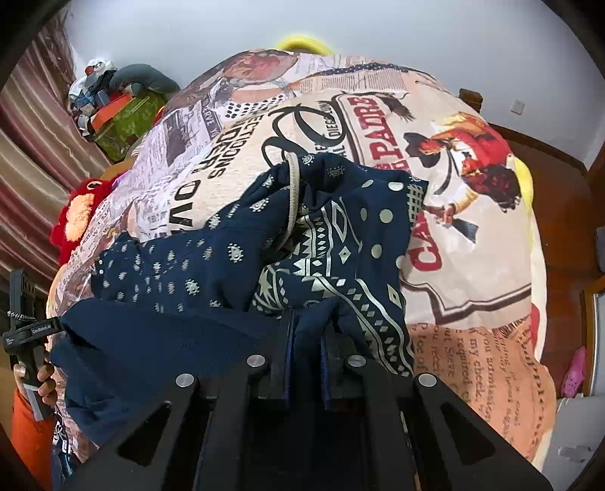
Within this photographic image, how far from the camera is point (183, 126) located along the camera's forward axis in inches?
15.61

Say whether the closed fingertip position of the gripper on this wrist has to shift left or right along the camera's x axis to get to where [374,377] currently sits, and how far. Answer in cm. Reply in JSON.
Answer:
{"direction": "right", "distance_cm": 2.2}

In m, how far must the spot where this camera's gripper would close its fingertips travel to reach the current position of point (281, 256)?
0.044

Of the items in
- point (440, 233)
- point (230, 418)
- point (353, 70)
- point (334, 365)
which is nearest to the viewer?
point (230, 418)

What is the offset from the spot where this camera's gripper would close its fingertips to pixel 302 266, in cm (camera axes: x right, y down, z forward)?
(-0.3, -3.0, 0.2)

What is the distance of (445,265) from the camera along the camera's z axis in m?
0.180

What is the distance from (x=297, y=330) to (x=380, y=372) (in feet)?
0.139

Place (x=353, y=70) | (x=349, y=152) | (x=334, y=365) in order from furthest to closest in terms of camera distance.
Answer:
(x=353, y=70) > (x=349, y=152) > (x=334, y=365)

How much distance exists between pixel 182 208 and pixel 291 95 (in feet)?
0.957

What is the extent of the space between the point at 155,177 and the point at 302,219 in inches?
16.28

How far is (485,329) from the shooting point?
0.438ft

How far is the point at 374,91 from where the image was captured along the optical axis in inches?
10.83

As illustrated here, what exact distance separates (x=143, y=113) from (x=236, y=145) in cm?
145.4

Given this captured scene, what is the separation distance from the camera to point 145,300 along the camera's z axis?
188 millimetres

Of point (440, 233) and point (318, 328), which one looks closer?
point (318, 328)

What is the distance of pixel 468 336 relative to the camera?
133 mm

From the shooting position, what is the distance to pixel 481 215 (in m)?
0.180

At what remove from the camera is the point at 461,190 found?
192 millimetres

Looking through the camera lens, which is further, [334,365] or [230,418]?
[334,365]

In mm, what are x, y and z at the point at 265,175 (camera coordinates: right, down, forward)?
(-27, -54, 150)

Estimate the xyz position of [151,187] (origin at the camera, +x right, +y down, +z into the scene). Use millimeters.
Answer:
(-241, -106, 294)

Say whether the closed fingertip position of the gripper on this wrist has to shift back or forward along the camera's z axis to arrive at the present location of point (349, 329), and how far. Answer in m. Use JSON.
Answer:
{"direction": "back", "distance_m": 0.026}

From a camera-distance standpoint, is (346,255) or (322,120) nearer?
(346,255)

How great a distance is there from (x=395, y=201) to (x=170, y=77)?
5.659 feet

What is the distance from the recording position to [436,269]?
6.89 inches

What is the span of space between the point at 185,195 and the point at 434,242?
263 mm

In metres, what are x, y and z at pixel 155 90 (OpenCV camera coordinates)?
(-0.988, -1.086, 0.989)
